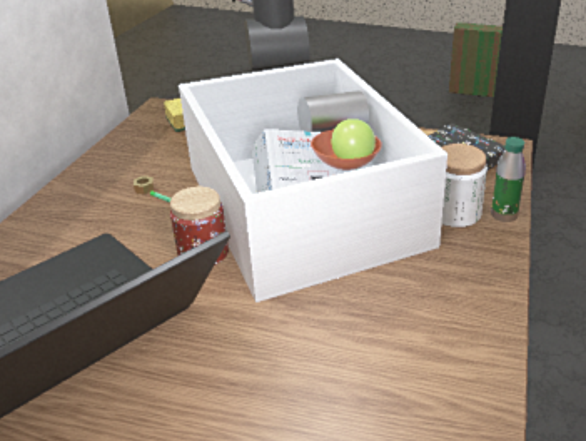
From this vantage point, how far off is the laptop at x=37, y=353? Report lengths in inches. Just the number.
27.3
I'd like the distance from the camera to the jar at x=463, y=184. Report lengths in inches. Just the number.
39.5
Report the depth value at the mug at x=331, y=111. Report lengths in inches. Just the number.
41.6
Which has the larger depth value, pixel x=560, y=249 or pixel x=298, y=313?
pixel x=560, y=249
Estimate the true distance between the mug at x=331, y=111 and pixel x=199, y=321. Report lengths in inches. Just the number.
15.4
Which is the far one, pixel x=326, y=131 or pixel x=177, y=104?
pixel x=177, y=104
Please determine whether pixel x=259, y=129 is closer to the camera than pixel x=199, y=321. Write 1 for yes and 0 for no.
0
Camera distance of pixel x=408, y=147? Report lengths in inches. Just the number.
39.7
